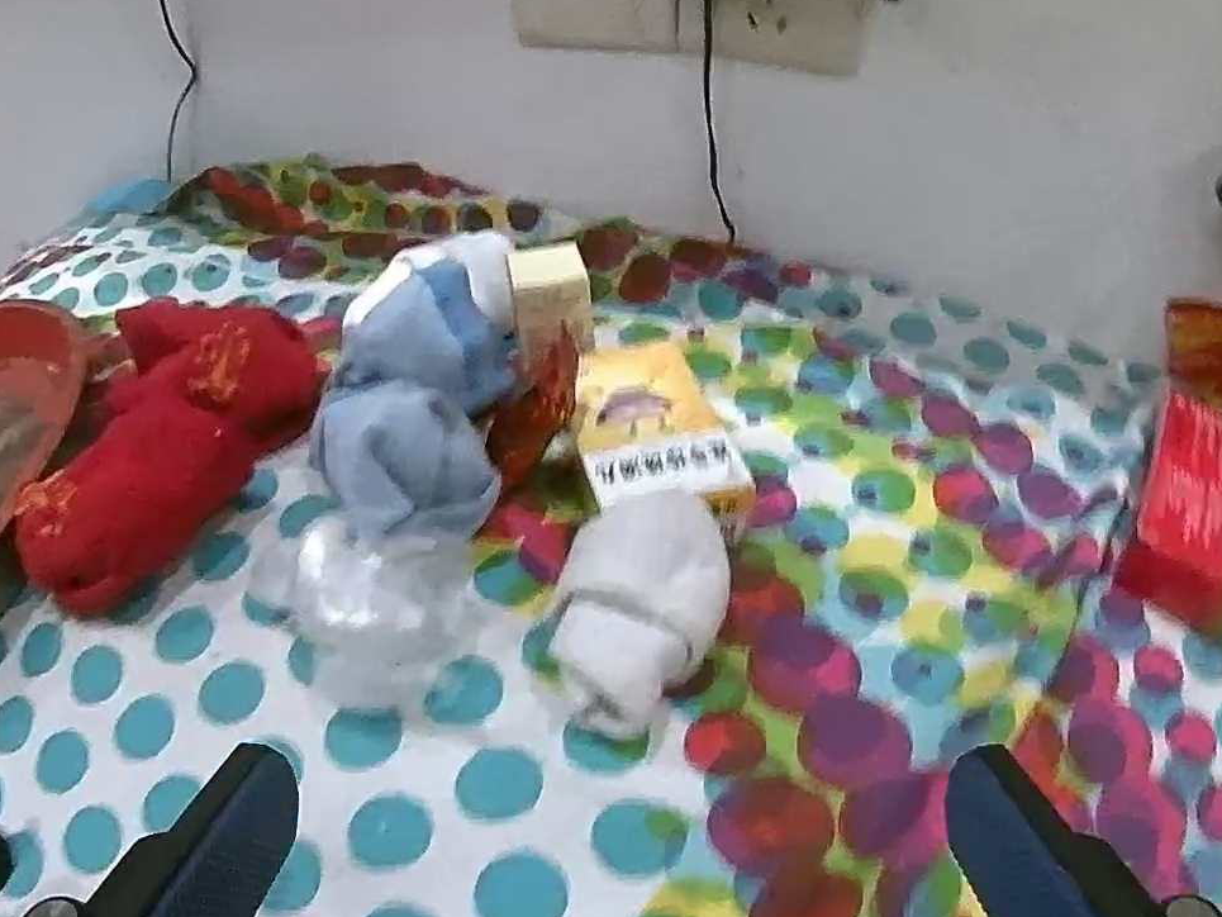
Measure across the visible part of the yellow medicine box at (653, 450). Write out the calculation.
Physical size ≈ 5.0 cm
Endpoints: (587, 477), (722, 424)
Apparent size = √((722 - 587)² + (477 - 424)²) = 145 px
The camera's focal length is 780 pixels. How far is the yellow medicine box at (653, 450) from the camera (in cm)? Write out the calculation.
Distance = focal length · physical size / apparent size = 780 · 5.0 / 145 = 26.9 cm
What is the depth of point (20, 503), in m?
0.221
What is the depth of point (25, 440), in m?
0.316
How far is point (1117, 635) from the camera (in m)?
0.233
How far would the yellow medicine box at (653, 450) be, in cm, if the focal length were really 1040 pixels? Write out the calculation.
Distance = focal length · physical size / apparent size = 1040 · 5.0 / 145 = 35.9 cm
